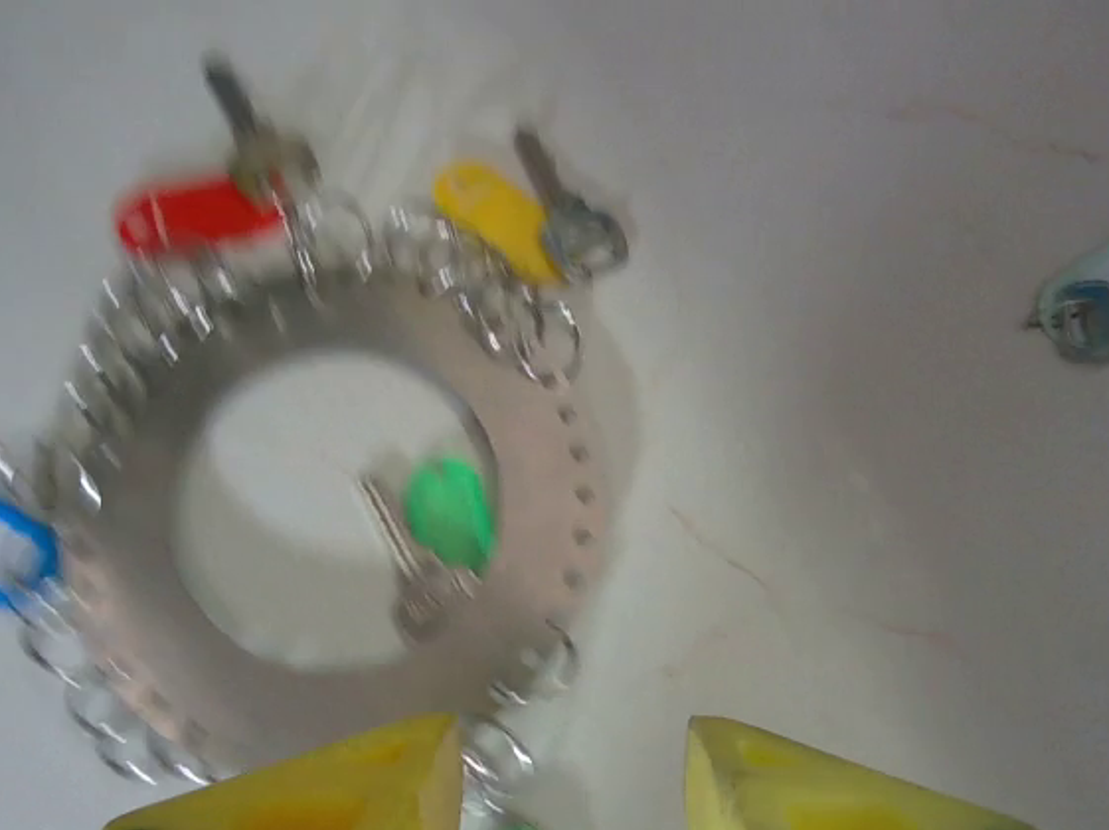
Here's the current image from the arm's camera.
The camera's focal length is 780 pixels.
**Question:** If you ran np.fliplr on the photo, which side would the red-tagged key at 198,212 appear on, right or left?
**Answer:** Right

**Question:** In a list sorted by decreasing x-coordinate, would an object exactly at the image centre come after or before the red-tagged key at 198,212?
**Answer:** Before

